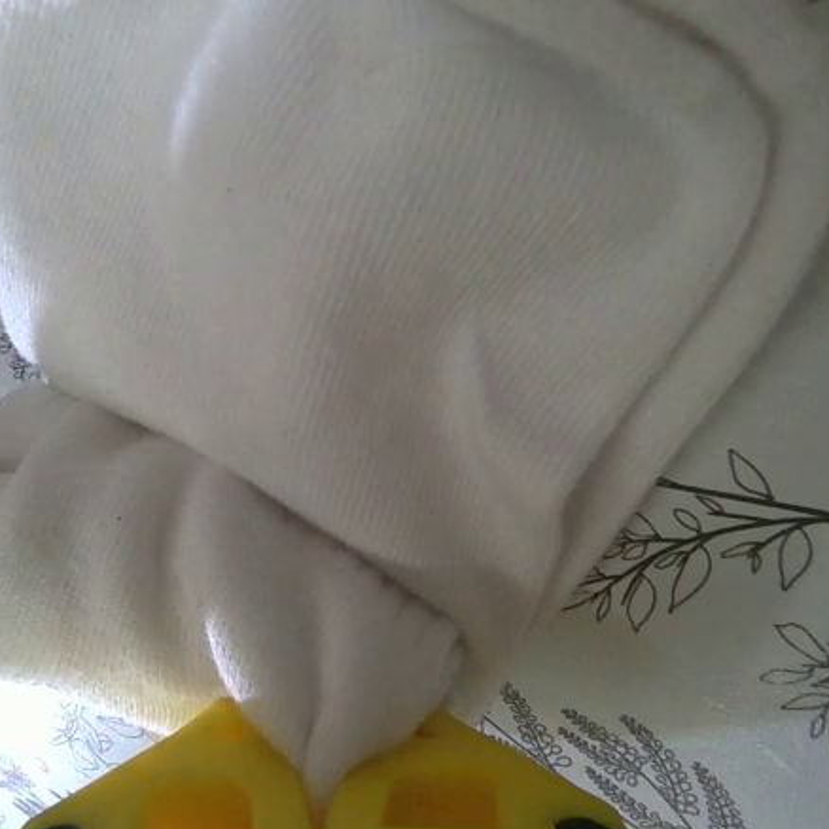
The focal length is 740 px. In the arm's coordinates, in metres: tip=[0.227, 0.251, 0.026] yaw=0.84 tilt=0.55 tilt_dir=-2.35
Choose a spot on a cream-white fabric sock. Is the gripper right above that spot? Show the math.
Cream-white fabric sock: pixel (381, 288)
Going straight down, the gripper lands at: (384, 650)
Error right in the picture ≈ 0.005 m
Error up in the picture ≈ 0.056 m
Picture right, in the arm's axes = (cos(yaw), sin(yaw)) = (cos(0.84), sin(0.84)) = (0.667, 0.745)
Picture up, in the arm's axes = (-sin(yaw), cos(yaw)) = (-0.745, 0.667)
Move = error right * picture right + error up * picture up = 0.005 * (0.667, 0.745) + 0.056 * (-0.745, 0.667) = (-0.038, 0.041) m
Target = tip + move = (0.227, 0.251) + (-0.038, 0.041) = (0.189, 0.292) m
Length of the move = sqrt((-0.038)^2 + 0.041^2) = 0.056 m
Lined up (within 0.02 m)? 0.056 >= 0.02, so no
